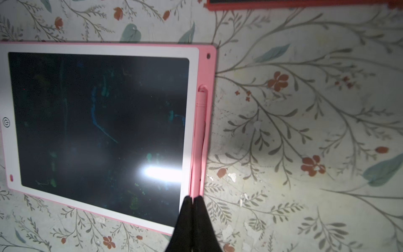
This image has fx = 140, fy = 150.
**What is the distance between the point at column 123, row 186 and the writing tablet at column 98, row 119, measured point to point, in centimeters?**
approximately 7.6 centimeters

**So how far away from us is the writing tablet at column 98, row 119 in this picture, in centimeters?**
approximately 15.8 centimeters

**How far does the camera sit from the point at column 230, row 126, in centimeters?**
approximately 13.4 centimeters

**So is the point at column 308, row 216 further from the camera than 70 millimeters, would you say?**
yes

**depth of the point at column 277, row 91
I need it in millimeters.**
approximately 122 millimeters

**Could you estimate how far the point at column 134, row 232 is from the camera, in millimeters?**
approximately 173 millimeters

